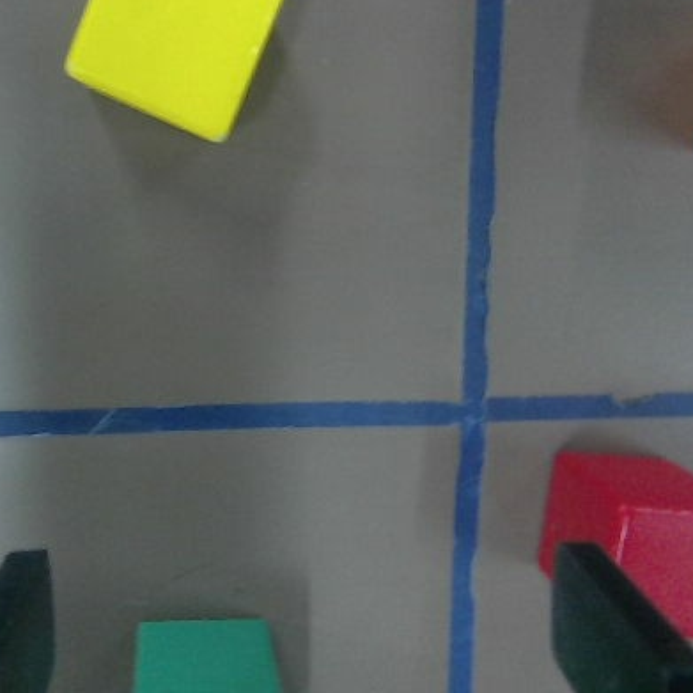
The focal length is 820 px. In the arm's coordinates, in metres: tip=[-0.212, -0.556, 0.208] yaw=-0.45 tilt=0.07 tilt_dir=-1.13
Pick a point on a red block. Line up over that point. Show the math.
Red block: at (670, 529)
Where the gripper would land: (239, 352)
Offset right in the picture ≈ 0.146 m
Offset up in the picture ≈ -0.053 m
Picture right, in the arm's axes = (cos(yaw), sin(yaw)) = (cos(-0.45), sin(-0.45)) = (0.900, -0.435)
Picture up, in the arm's axes = (-sin(yaw), cos(yaw)) = (0.435, 0.900)
Move = offset right · picture right + offset up · picture up = 0.146 · (0.900, -0.435) + (-0.053) · (0.435, 0.900) = (0.108, -0.111) m
Goal = tip + move = (-0.212, -0.556) + (0.108, -0.111) = (-0.104, -0.667) m
Distance to move = √(0.108² + (-0.111)²) = 0.155 m
Lined up already (within 0.02 m)? 0.155 ≥ 0.02, so no
